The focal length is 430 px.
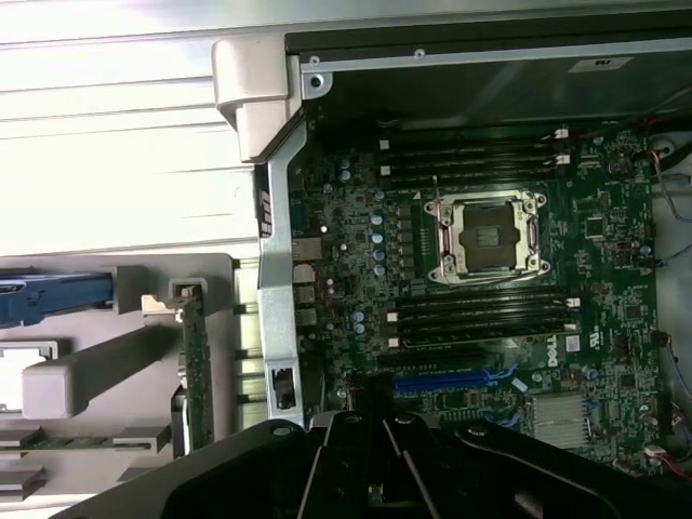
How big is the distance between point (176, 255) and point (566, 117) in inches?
13.42

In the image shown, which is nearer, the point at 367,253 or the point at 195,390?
the point at 195,390

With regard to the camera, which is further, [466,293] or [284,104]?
[466,293]

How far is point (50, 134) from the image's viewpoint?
0.36 meters

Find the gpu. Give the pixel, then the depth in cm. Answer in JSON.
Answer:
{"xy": [196, 358], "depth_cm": 31.0}

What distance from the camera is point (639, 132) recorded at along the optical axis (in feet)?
1.16

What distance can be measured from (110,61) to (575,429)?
50.4cm

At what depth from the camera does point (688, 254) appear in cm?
36.4

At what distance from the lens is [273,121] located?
20.2cm

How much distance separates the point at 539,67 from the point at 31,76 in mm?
401

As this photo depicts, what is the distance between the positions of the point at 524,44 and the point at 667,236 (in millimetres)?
257

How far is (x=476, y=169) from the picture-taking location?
347 millimetres

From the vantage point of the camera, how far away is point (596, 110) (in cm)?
33.1

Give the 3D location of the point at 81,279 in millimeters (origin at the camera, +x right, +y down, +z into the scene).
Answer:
(-181, 10, 290)

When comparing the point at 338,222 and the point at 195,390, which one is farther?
the point at 338,222

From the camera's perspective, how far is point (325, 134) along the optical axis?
33.3 cm

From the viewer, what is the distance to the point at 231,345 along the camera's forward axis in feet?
1.20

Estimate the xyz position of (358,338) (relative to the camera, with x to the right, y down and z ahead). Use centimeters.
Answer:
(1.1, 6.1, 35.3)
